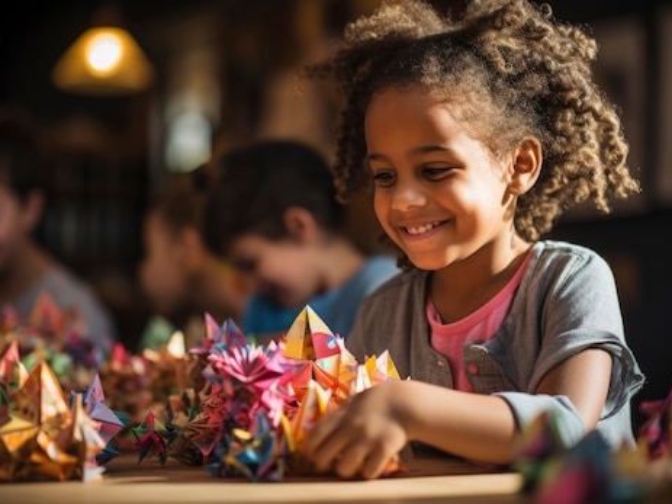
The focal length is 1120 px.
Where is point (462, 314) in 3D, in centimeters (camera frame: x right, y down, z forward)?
(19, 10, 171)

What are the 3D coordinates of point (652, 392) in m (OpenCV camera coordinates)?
(1.37, 0.61, 4.84)

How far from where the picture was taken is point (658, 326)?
5277 millimetres

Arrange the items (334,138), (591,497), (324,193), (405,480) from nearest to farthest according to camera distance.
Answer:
(591,497) → (405,480) → (334,138) → (324,193)

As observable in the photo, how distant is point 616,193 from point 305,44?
20.4 ft

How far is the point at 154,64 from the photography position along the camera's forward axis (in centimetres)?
980

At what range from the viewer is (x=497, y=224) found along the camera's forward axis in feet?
5.49

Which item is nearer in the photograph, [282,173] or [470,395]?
[470,395]

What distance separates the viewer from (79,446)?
1158 millimetres

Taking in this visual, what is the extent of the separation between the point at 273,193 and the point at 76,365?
93 centimetres

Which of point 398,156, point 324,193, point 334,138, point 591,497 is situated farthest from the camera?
point 324,193

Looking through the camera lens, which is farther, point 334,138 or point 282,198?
point 282,198

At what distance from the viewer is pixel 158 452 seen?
1.31 meters

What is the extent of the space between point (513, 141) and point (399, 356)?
0.38m

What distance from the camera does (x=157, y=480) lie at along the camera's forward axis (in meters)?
1.14

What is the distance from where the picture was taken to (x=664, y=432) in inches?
42.6

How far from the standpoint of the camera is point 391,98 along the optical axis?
5.36ft

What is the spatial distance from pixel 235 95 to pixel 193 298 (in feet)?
15.5

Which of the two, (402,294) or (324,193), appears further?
(324,193)

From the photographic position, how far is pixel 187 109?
950 centimetres

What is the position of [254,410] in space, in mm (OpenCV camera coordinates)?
(-86, 167, 1191)

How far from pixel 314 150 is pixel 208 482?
2051 mm

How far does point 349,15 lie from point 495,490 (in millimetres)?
6549
